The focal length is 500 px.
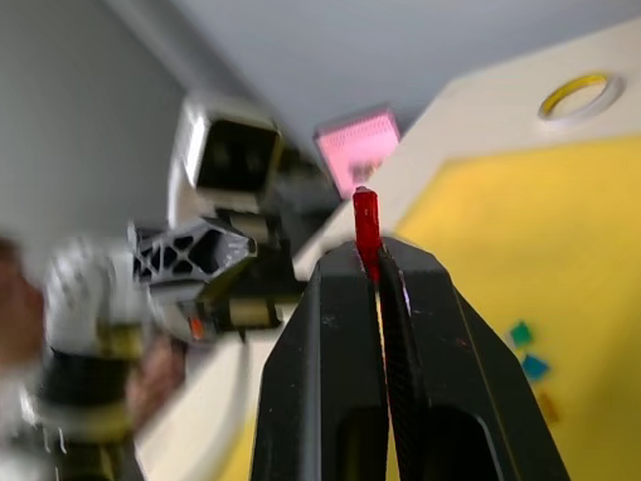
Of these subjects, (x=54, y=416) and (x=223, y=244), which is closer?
(x=223, y=244)

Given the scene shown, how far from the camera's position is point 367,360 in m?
0.062

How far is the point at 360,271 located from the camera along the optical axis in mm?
77

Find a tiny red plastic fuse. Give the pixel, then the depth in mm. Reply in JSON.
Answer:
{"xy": [364, 220], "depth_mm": 91}

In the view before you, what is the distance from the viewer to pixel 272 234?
0.755ft

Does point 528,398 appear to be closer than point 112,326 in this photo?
Yes

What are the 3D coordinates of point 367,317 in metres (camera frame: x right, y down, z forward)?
(0.006, 0.010, 0.068)

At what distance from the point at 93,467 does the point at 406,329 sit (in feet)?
1.034

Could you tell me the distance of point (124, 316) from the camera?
12.01 inches

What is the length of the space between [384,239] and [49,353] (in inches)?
11.56

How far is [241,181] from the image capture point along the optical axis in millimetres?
242

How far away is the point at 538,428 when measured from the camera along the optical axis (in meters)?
0.060

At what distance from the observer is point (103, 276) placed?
11.82 inches

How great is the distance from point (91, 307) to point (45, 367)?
0.185ft

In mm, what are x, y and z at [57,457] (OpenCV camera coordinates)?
(-163, 135, 313)

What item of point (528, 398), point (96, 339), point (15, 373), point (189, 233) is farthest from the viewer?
point (15, 373)

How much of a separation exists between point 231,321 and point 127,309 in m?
0.116

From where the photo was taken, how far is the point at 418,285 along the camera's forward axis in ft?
0.243
